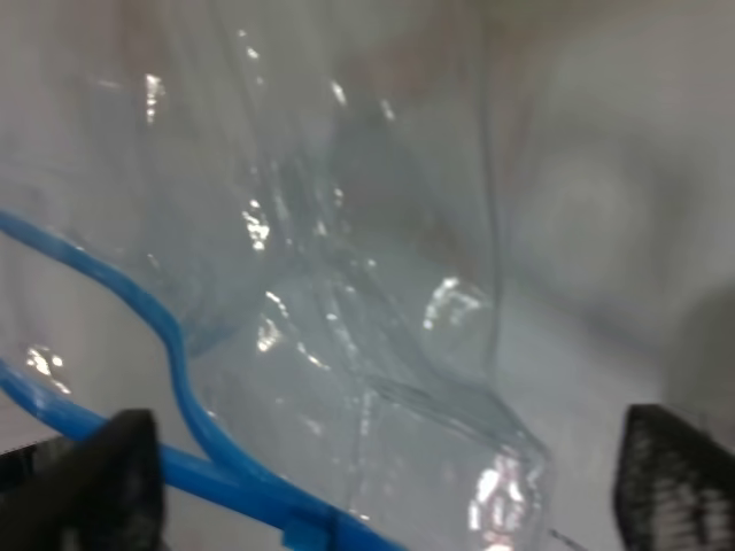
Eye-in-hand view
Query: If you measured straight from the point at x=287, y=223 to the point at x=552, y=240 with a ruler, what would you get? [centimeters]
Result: 10.5 centimeters
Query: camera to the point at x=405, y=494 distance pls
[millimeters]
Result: 210 millimeters
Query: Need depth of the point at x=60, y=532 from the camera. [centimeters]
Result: 9.1 centimeters
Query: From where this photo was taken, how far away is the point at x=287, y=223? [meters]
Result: 0.230 meters
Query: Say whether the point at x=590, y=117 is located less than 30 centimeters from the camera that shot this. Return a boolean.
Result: true
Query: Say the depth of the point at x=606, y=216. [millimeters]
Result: 138 millimeters
